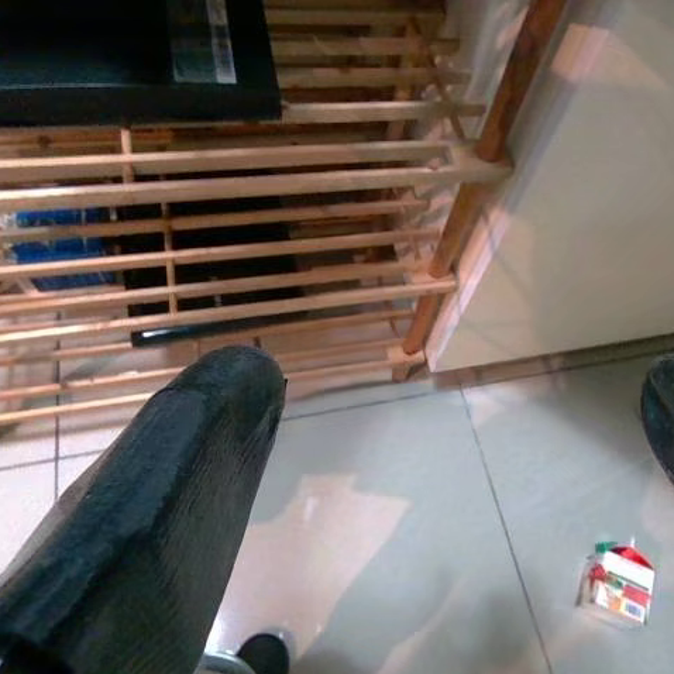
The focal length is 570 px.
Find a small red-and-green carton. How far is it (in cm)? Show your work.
Position in the image: (615, 581)
Opposite edges: (584, 568), (654, 587)
Size in pixels = sqrt((654 - 584)^2 + (587 - 568)^2) = 73 px
Actual size ≈ 9.4 cm
Distance = focal length * actual size / size in pixels = 570 * 9.4 / 73 = 73.4 cm
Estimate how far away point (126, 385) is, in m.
0.73
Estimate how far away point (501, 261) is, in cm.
56.7
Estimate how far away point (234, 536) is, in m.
0.08
